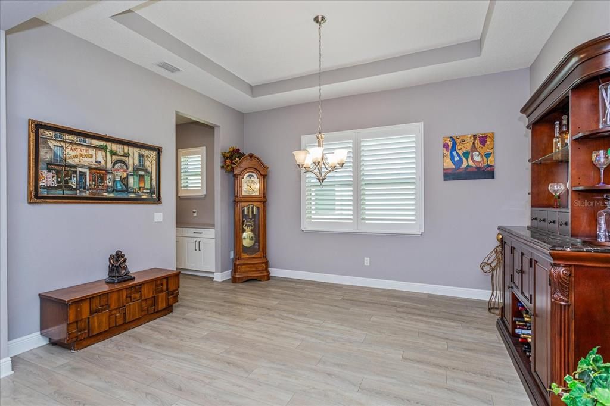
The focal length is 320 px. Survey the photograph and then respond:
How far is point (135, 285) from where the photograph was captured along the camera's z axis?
3.35 meters

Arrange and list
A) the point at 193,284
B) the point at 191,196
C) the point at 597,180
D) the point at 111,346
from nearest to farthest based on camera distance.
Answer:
the point at 597,180, the point at 111,346, the point at 193,284, the point at 191,196

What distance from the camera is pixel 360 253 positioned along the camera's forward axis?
5027mm

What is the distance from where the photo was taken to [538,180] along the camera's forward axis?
9.71 feet

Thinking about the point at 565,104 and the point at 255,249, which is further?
the point at 255,249

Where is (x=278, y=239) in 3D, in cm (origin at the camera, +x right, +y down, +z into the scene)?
(-48, 66, 570)

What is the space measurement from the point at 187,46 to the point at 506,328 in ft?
15.3

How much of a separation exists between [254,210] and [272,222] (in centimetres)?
44

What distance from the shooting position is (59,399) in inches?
84.4

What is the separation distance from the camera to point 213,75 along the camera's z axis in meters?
4.34

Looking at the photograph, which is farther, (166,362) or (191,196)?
(191,196)

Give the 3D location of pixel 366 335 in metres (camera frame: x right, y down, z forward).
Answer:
(0.61, 1.32, 3.16)

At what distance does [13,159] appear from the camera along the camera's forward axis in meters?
2.77

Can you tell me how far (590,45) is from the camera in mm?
1849

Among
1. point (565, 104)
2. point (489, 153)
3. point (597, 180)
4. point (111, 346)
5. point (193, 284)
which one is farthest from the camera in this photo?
point (193, 284)

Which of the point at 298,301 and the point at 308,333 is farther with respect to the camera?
the point at 298,301

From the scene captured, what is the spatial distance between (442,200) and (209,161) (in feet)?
13.3

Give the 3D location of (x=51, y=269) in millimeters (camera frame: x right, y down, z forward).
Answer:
(-2432, 637, 3043)

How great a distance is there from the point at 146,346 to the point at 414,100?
14.8 ft

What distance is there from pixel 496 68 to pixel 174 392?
4.90 meters

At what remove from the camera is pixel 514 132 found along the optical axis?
412cm

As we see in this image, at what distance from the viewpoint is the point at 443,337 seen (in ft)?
10.2

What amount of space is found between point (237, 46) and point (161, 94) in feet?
4.14
